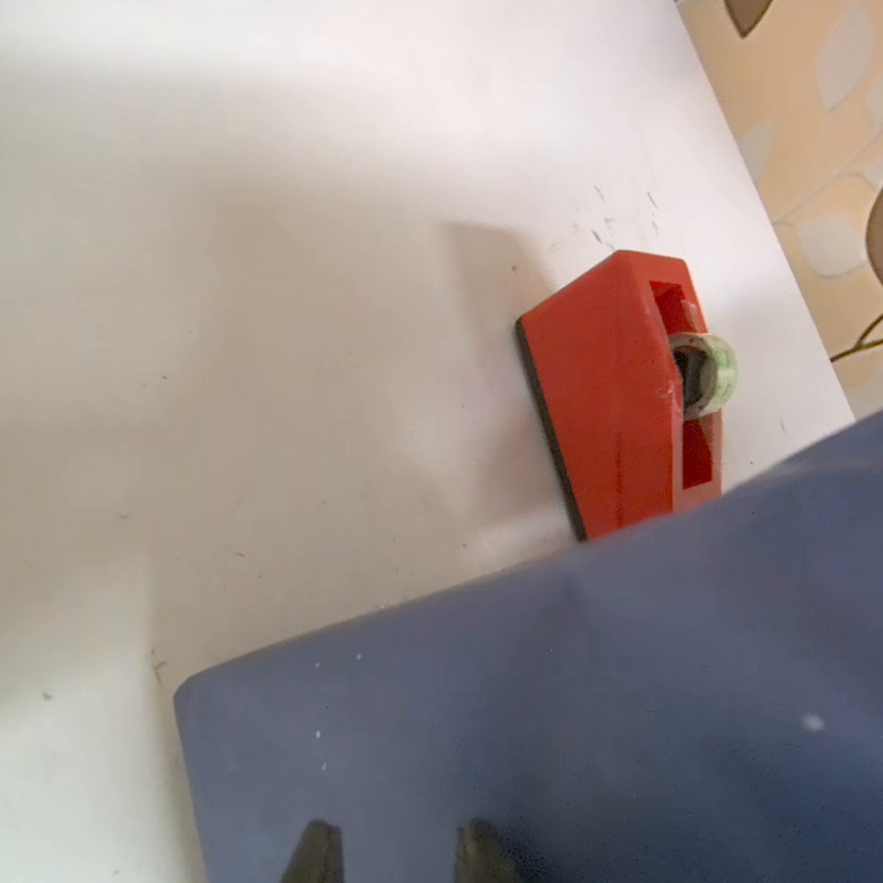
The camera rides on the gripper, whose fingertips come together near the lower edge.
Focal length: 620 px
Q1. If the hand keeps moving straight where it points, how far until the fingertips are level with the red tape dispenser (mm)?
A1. 208

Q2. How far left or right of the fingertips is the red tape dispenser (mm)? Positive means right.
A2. +94

